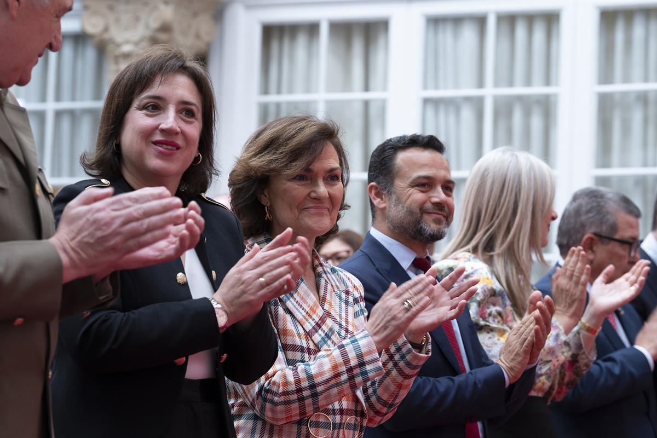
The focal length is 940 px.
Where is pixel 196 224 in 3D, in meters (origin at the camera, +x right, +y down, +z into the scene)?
(-0.30, 0.01, 2.12)

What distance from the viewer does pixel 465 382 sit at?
3.49m

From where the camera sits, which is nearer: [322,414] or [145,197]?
[145,197]

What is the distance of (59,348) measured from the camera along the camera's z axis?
2.50m

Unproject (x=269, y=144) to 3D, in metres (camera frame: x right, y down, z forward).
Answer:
(-0.21, -0.27, 3.33)

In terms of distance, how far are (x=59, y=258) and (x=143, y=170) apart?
0.92m

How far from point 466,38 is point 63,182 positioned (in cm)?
347

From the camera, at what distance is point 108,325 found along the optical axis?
235 centimetres

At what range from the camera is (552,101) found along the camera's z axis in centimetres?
699

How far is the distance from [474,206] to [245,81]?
3423mm

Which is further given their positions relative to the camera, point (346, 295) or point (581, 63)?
point (581, 63)

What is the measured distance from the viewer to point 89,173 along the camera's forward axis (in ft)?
9.11

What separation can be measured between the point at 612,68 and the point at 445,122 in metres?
1.29

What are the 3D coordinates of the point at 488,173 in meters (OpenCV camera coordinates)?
(0.77, -0.22, 4.49)

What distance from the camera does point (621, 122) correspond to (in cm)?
687

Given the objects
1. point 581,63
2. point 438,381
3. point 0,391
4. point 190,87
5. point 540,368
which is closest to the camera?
point 0,391

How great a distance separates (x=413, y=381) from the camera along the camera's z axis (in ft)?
11.0

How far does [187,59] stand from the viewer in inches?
115

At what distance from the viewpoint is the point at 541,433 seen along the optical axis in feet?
13.5

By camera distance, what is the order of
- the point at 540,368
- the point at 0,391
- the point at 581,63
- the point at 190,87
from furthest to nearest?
the point at 581,63 > the point at 540,368 > the point at 190,87 > the point at 0,391

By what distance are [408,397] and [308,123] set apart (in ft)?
3.43

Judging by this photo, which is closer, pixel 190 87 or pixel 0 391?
pixel 0 391

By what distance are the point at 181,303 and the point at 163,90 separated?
739mm
